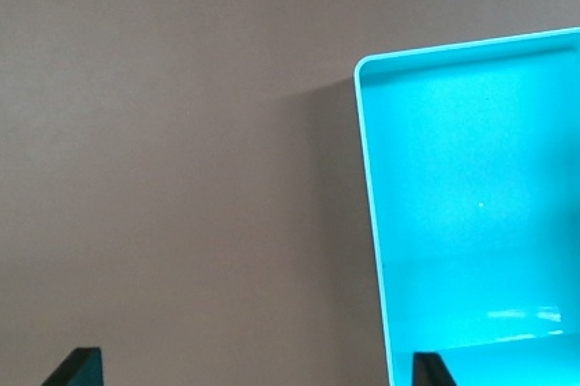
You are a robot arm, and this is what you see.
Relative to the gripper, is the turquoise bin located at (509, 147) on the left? No
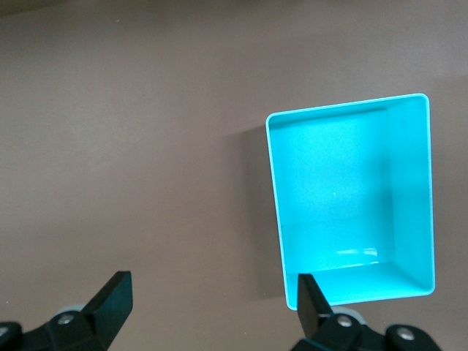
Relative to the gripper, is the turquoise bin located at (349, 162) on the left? No
